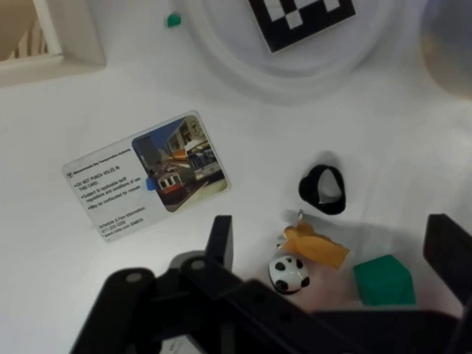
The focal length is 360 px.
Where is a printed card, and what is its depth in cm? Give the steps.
Pixel: (112, 196)
Edges: (82, 205), (214, 147)
Apparent span = sqrt((214 - 82)**2 + (205 - 147)**2) = 144 px
True span ~ 8.7 cm
Distance = focal length * true span / apparent span = 360 * 8.7 / 144 = 21.7 cm
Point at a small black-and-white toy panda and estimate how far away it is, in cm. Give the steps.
Pixel: (289, 274)
Edges: (282, 256), (294, 292)
Apparent span = sqrt((294 - 282)**2 + (292 - 256)**2) = 38 px
True span ~ 2.4 cm
Distance = focal length * true span / apparent span = 360 * 2.4 / 38 = 22.7 cm
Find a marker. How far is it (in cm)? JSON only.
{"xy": [301, 19], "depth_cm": 20.3}
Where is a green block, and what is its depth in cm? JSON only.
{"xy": [385, 280], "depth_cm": 23.0}
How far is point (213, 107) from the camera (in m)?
0.211
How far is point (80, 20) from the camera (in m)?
0.174
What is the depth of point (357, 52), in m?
0.213
